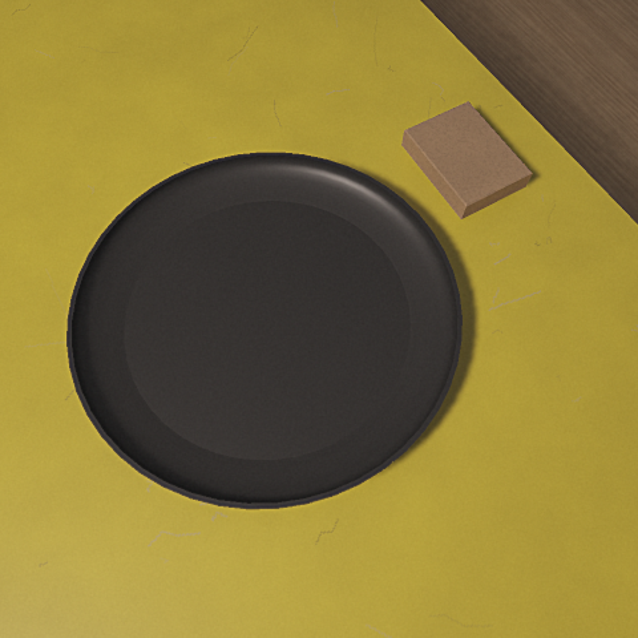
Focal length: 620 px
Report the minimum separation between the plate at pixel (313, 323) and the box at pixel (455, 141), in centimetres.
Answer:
2.7cm.
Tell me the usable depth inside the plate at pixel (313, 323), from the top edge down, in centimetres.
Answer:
1.3cm.
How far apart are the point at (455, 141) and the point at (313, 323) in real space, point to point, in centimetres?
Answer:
14.0cm.
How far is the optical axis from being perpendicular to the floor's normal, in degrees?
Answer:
65 degrees.
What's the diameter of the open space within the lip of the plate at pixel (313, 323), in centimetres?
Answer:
19.3cm.
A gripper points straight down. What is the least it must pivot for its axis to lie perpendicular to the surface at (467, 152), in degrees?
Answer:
0 degrees.
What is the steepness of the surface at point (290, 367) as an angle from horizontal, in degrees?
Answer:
0 degrees.
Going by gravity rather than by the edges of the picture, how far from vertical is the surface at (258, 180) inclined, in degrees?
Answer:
69 degrees.
